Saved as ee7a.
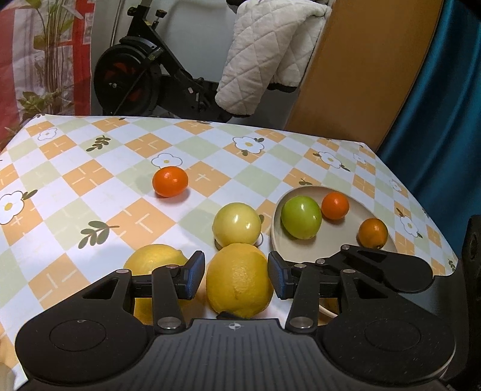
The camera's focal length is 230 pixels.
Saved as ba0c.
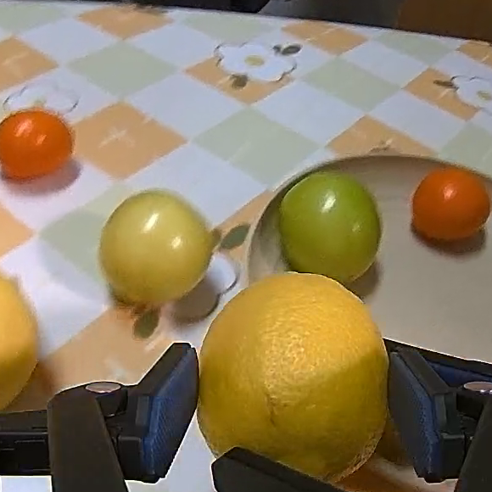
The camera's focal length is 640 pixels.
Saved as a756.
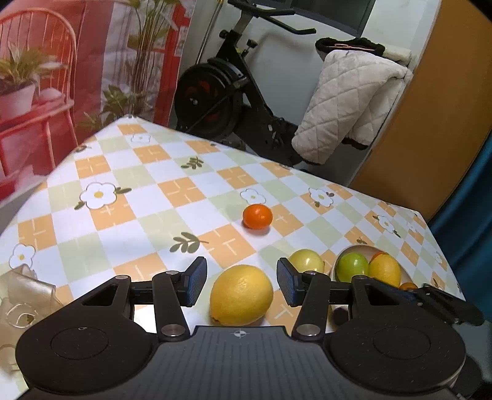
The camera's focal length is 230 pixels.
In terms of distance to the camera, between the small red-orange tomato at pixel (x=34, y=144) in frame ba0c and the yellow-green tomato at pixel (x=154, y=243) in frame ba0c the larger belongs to the small red-orange tomato.
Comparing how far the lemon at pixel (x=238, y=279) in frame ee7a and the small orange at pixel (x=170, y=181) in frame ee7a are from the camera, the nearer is the lemon.
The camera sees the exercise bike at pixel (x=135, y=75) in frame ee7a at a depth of ninety centimetres.
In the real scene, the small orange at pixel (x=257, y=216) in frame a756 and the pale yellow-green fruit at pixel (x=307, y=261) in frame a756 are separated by nine centimetres, point to point.
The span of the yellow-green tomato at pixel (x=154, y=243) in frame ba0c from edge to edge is five centimetres.
